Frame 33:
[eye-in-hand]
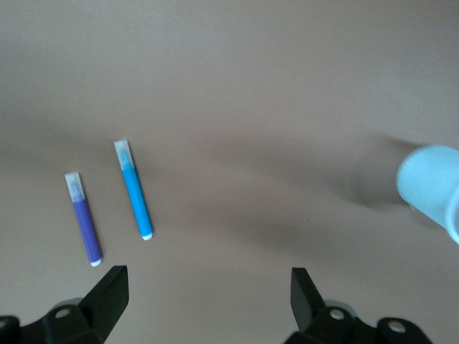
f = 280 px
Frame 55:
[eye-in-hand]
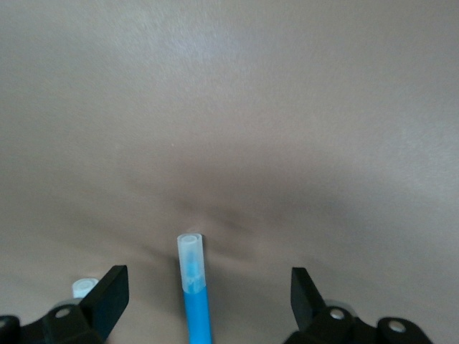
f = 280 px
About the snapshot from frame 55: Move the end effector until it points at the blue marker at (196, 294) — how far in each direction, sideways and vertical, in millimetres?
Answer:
Left 12 mm and down 19 mm
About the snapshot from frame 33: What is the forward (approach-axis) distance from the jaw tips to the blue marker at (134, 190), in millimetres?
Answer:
185 mm
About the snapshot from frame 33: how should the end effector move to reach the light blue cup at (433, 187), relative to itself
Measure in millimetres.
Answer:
Right 217 mm, up 32 mm and forward 117 mm
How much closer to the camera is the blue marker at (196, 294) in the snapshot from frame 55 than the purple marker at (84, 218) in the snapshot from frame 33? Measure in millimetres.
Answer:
179 mm
